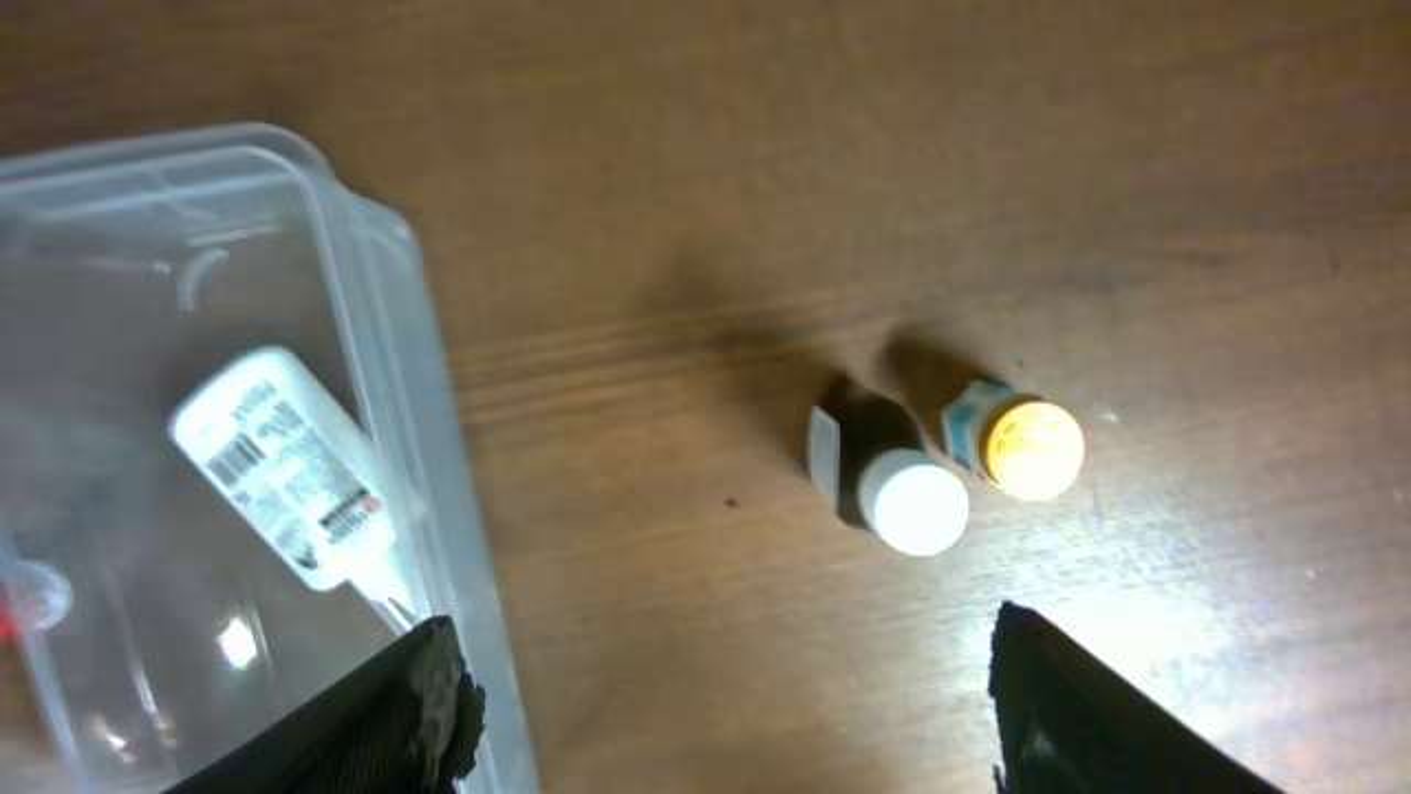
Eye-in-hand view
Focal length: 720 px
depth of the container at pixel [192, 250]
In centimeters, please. 31.3 cm, roughly.
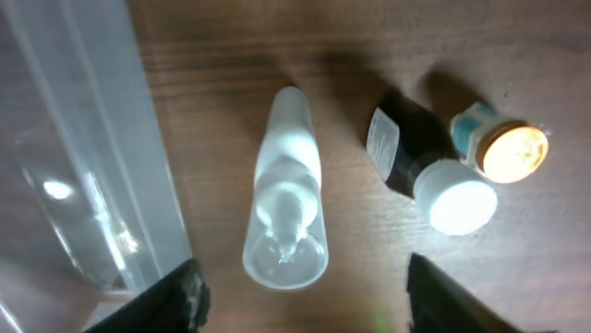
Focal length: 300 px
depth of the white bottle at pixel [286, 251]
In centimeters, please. 10.5 cm, roughly.
